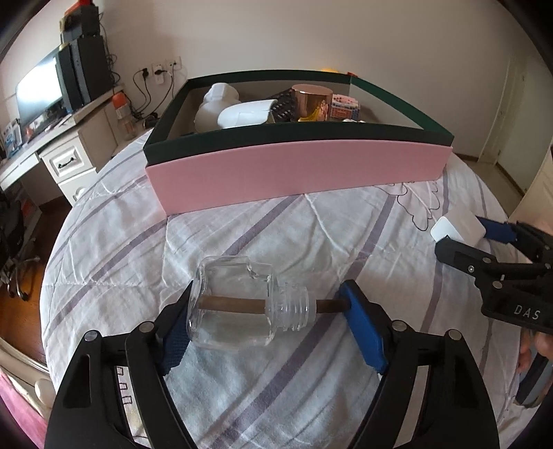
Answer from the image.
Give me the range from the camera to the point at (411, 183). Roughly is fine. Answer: about 18 cm
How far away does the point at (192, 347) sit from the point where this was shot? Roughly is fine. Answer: about 9 cm
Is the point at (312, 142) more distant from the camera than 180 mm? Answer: nope
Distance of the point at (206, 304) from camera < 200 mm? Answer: yep
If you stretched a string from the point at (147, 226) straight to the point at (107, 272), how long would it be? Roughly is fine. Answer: about 5 cm
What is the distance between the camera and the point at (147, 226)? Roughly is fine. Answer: about 14 cm
